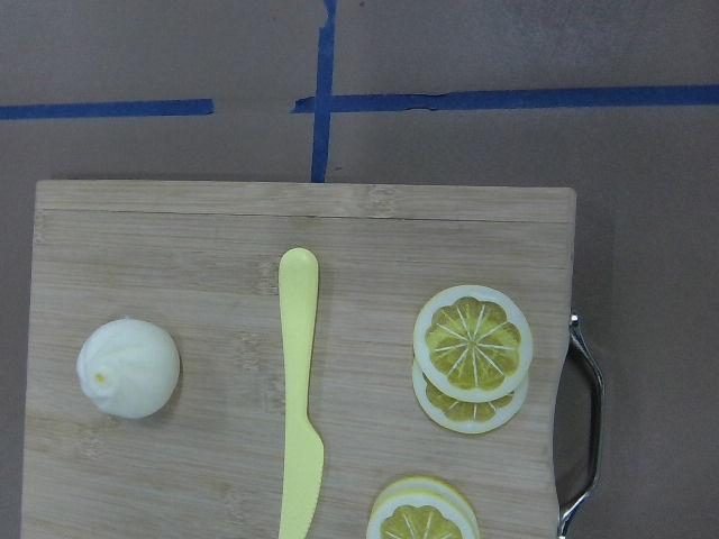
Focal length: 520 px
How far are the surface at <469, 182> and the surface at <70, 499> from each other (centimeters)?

31.7cm.

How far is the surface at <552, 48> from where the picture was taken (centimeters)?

27.7cm.

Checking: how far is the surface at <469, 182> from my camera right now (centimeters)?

28.7cm.

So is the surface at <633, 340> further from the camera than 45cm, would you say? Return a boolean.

False

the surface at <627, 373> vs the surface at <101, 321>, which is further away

The surface at <101, 321>.

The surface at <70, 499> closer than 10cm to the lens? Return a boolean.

False

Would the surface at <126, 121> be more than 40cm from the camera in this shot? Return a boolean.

False

